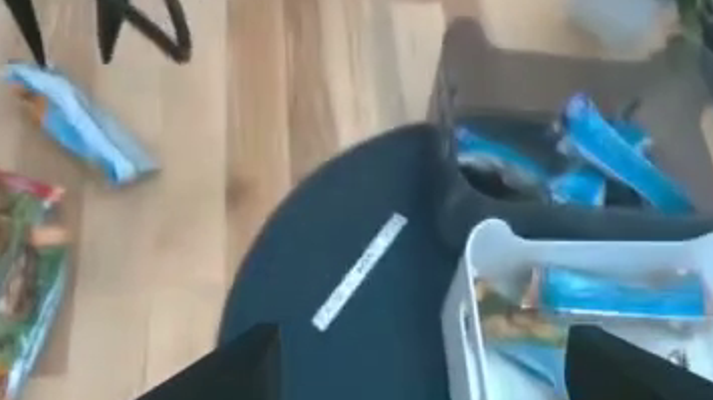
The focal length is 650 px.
camera to the spot at pixel column 366, row 189 distance pls
[inches] Digits only.
17.7

At which pixel can you see the thin white stick, and how far away, in inches? If it isn't there, say "None".
column 358, row 270, 16.4 in

what is the distance from camera to the dark bin near column 495, row 75 minus the distance to the spot at pixel column 127, row 368
[inches] Digits only. If it isn't there, say "None".
4.0

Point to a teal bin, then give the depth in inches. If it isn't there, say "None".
None

